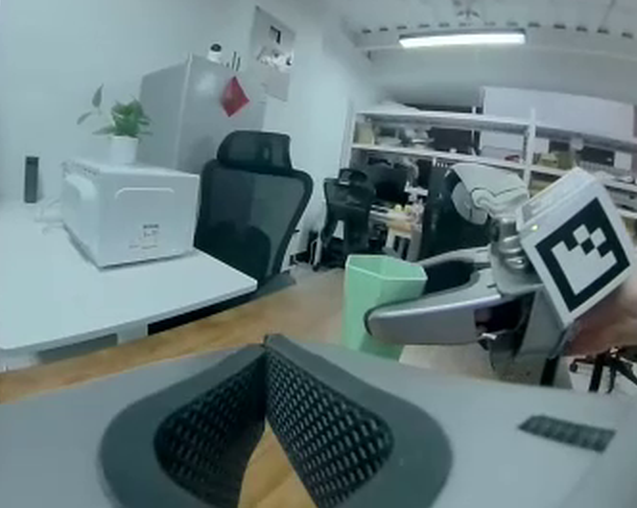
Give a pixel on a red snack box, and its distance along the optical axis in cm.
No red snack box in view.

Estimate how far from the lens the cup seen at (384, 298) is. Report lengths in cm.
22.3

